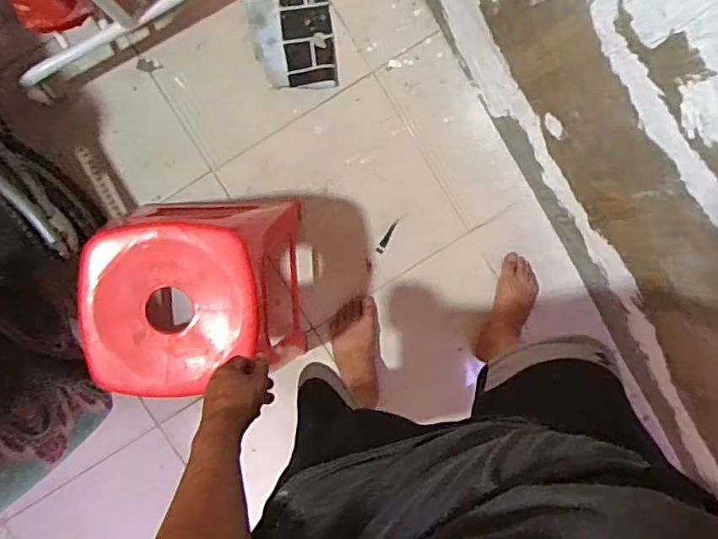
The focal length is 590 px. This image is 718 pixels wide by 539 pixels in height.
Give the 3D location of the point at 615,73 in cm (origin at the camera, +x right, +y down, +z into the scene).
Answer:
(32.8, -25.1, 75.8)

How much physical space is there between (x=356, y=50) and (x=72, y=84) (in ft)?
2.08

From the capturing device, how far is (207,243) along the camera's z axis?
820 millimetres

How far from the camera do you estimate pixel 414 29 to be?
1.26 metres

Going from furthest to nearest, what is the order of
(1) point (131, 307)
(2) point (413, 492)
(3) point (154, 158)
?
(3) point (154, 158) → (1) point (131, 307) → (2) point (413, 492)

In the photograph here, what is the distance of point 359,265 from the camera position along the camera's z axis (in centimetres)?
133.5

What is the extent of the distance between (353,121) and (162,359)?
691mm

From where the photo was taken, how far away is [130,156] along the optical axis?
1220 mm

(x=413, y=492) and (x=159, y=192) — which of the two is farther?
(x=159, y=192)

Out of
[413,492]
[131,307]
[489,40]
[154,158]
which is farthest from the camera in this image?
[154,158]

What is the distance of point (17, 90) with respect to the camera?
1.21 meters

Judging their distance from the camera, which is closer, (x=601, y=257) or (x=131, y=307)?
(x=131, y=307)

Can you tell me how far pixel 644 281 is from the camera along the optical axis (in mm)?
1028

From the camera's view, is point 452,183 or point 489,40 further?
point 452,183

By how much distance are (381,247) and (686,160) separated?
0.67 m

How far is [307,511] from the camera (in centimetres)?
45.4

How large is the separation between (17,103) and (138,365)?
0.67 metres

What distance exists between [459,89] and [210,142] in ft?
1.78

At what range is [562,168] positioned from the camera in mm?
1086

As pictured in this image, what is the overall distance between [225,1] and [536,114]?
2.188ft

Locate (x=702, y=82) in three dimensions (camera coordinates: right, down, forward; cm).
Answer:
(36.2, -19.7, 62.6)

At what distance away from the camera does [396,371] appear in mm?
1311

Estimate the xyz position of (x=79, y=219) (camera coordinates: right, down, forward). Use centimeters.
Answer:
(-53.6, -9.6, 113.6)
